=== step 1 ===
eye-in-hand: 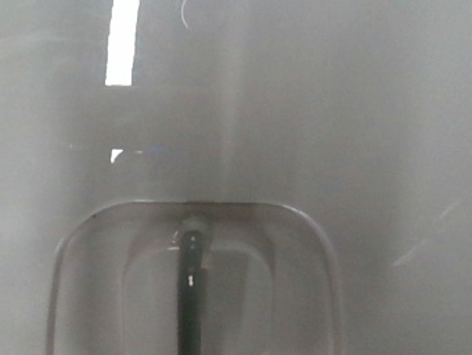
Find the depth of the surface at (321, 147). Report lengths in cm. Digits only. 19.3
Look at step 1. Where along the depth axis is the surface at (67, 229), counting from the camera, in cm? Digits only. 19.0
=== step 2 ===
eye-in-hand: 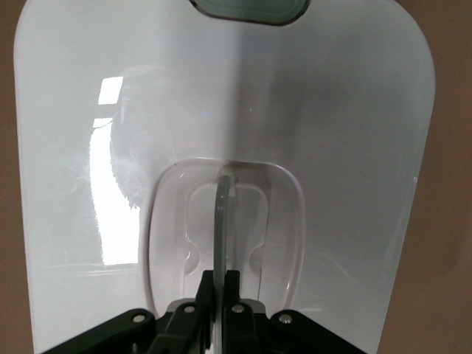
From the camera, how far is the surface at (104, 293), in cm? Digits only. 21.6
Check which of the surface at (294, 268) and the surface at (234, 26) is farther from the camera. surface at (294, 268)
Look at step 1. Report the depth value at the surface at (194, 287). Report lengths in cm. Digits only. 17.7
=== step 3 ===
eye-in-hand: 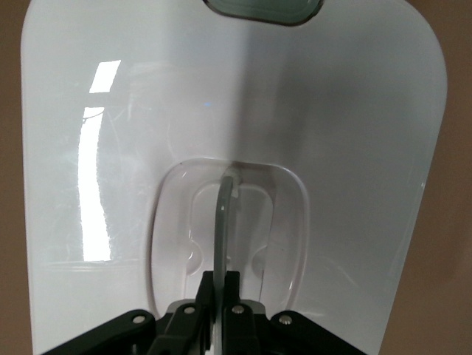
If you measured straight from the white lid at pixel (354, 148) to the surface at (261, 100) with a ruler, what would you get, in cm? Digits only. 7.2
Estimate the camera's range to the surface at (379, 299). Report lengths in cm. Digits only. 22.8
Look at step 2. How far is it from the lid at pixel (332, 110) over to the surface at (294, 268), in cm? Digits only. 12.1
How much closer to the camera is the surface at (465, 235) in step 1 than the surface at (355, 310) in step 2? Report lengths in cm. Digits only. 3.9
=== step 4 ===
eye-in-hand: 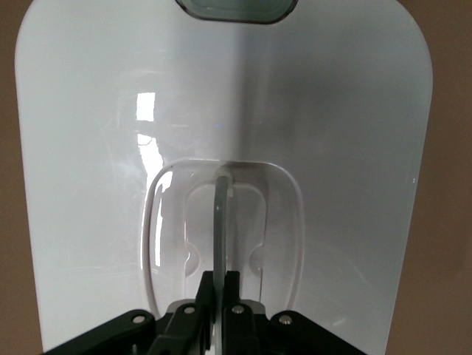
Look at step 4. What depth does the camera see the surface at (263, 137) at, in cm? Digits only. 19.2
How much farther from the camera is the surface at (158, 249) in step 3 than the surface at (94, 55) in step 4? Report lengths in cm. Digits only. 3.2
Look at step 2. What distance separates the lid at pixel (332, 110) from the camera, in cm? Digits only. 19.6
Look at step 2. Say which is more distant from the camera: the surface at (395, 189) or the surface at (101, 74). surface at (395, 189)
